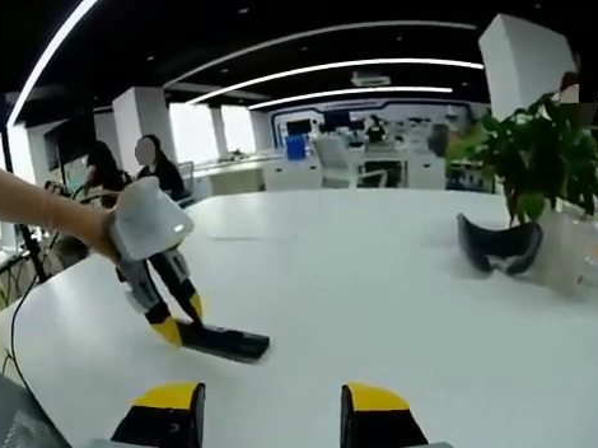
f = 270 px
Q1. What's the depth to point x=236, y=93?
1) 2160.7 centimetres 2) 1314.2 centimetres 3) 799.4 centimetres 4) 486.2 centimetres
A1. 4)

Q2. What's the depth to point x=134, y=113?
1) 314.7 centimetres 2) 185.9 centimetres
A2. 1)

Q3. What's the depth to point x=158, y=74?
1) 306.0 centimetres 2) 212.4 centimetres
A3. 1)

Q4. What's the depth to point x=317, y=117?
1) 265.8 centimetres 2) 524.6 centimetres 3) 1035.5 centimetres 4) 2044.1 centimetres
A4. 2)

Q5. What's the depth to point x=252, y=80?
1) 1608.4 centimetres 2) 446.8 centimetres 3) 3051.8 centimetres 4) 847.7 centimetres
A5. 2)

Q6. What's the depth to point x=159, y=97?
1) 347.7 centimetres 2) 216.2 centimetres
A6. 1)

